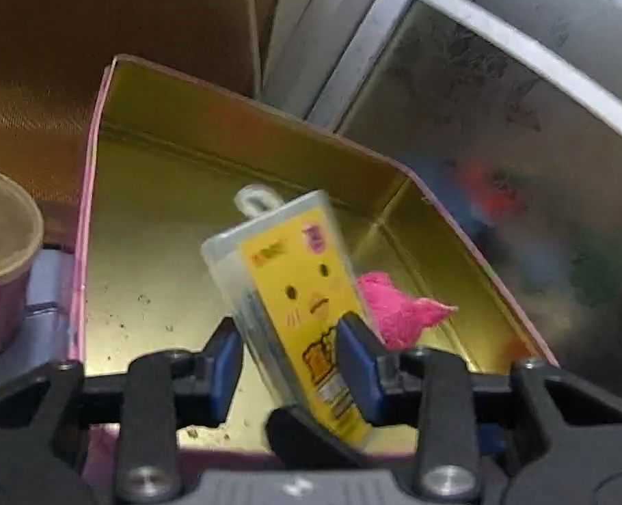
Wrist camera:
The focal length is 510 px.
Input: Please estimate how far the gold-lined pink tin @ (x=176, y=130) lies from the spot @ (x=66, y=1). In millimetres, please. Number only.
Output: 135
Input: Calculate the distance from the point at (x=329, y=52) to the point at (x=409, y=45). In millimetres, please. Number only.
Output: 95
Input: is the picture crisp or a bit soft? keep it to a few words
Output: a bit soft and grainy
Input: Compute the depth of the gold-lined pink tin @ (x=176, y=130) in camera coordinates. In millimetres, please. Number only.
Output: 381
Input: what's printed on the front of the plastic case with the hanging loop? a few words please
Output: a cartoon face on yellow
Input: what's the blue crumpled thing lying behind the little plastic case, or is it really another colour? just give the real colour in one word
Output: pink
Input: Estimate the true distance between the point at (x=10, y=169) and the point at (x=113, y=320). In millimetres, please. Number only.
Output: 141
